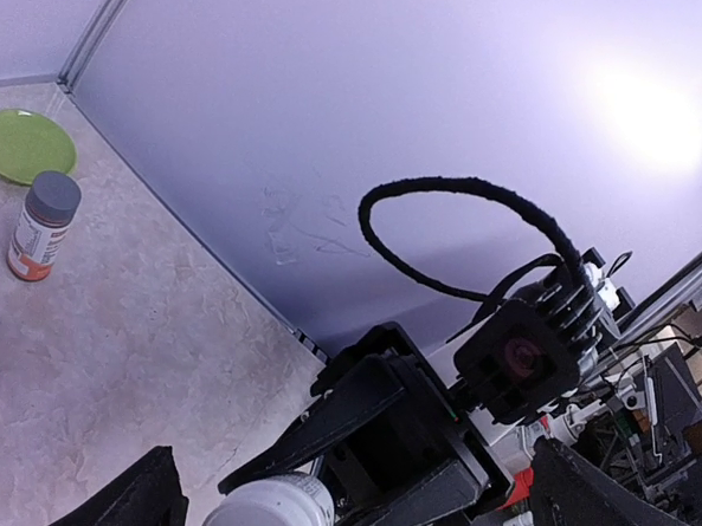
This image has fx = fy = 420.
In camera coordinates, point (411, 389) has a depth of 6.5 inches.
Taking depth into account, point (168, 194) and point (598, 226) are 28.0 inches apart.
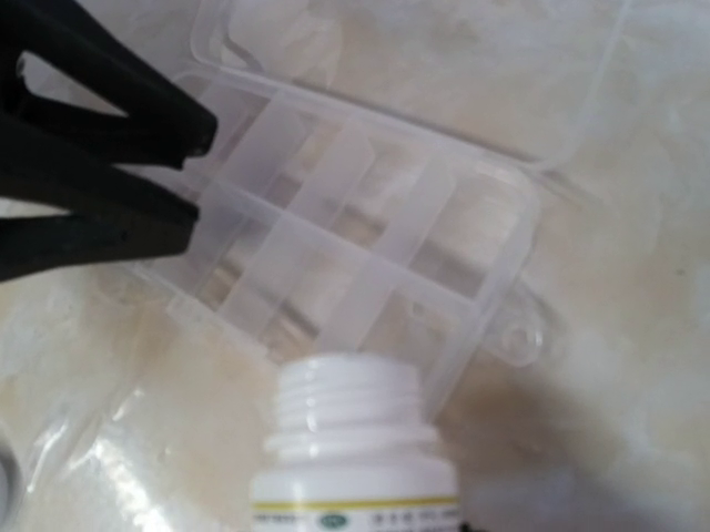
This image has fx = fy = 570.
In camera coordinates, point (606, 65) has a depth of 5.7 inches.
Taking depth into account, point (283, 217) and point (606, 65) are 4.0 inches apart.
